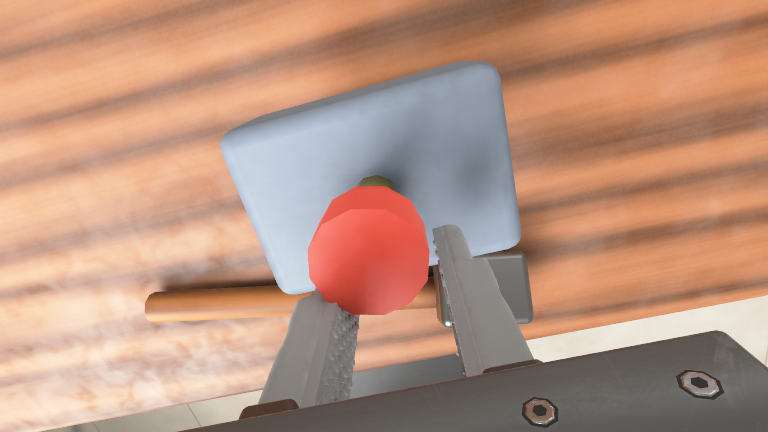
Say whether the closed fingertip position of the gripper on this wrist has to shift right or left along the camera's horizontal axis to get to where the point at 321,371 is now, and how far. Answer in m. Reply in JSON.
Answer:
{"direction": "left", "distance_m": 0.020}

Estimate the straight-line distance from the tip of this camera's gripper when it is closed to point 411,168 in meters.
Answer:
0.038

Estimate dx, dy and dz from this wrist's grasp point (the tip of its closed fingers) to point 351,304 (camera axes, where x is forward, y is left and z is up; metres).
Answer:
(-0.035, 0.015, -0.010)

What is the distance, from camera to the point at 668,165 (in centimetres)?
29.1

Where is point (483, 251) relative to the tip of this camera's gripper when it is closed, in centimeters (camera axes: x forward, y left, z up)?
(2.4, -4.1, 0.1)

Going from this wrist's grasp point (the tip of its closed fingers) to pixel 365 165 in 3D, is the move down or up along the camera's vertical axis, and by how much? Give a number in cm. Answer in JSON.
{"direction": "up", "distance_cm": 3.8}

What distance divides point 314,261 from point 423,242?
3.2 centimetres

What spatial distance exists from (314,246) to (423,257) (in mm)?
31

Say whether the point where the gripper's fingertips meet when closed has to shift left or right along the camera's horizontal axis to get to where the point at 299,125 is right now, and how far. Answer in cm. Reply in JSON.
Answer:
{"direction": "left", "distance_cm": 3.9}

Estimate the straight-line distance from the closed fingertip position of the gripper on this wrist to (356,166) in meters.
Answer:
0.042

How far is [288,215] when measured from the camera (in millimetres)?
169

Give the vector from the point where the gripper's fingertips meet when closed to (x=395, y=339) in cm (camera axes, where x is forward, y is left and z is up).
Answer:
(20.8, -0.6, -9.8)

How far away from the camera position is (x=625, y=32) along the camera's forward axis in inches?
10.11

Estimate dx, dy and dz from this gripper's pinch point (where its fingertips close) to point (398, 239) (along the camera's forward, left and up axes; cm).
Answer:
(-4.4, 0.1, 1.1)

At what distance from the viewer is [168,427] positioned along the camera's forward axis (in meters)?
1.467

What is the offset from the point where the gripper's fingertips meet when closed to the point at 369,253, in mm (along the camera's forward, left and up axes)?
(-42, 9, 7)

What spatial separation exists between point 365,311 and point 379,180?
5.8 cm

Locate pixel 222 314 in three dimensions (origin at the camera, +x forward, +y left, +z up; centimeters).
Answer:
(32.2, 13.5, -8.2)

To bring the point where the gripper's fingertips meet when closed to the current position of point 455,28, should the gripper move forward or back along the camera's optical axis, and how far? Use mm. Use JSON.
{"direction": "forward", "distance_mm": 106}

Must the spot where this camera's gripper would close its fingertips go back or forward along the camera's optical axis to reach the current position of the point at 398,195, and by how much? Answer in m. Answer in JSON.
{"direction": "back", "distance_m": 0.030}
